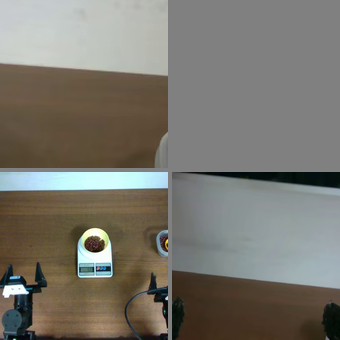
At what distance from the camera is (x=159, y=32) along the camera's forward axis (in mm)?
592

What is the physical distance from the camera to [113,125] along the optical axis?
472 mm

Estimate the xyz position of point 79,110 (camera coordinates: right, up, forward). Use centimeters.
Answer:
(-0.4, -3.8, 51.0)

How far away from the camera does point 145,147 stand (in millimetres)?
424

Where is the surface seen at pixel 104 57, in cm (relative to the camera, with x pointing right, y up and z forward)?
(3.8, 4.5, 62.7)

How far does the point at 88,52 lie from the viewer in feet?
2.06

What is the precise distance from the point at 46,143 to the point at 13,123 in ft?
0.21

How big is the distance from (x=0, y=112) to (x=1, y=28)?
18.7 centimetres

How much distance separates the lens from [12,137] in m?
0.45

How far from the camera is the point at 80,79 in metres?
0.60

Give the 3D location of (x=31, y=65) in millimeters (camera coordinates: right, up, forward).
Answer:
(-90, 31, 656)

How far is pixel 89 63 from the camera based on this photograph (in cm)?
63.6

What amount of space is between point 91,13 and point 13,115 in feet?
0.71

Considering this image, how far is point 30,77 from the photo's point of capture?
611 millimetres

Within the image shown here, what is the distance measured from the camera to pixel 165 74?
0.62 metres
